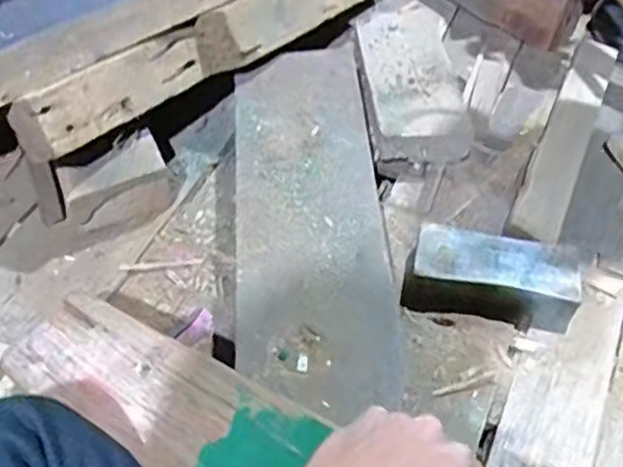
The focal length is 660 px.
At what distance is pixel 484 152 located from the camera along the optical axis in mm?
804

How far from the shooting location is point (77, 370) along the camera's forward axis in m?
0.544

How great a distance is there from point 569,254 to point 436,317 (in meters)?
0.151

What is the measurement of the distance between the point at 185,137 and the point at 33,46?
0.741 ft

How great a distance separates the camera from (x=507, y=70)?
0.917 meters

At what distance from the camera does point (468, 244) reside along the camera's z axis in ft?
2.212

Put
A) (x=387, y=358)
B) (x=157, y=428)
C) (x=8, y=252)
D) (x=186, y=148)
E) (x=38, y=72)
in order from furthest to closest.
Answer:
(x=186, y=148) > (x=8, y=252) > (x=38, y=72) > (x=387, y=358) > (x=157, y=428)

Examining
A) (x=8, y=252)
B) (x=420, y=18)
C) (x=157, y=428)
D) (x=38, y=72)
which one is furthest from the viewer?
(x=420, y=18)

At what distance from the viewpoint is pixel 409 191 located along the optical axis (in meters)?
0.780

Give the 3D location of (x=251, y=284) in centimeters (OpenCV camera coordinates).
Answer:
(-5.5, 4.7, 60.1)

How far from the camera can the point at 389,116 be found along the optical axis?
768mm

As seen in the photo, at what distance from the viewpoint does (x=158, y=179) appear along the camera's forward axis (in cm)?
71.8

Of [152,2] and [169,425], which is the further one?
[152,2]

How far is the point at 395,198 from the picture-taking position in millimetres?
773

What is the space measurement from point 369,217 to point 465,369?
175 mm

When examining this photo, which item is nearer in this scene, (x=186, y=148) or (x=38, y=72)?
(x=38, y=72)

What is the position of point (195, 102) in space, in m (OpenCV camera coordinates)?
(-0.139, -0.157, 0.786)

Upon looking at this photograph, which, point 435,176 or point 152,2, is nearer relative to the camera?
point 152,2

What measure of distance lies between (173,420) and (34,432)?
10.9cm

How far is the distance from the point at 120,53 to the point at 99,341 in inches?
11.79

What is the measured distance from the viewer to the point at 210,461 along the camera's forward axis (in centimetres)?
43.7

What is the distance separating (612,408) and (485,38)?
1.870 ft

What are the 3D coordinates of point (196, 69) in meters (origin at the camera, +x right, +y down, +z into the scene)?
(-0.132, -0.188, 0.752)
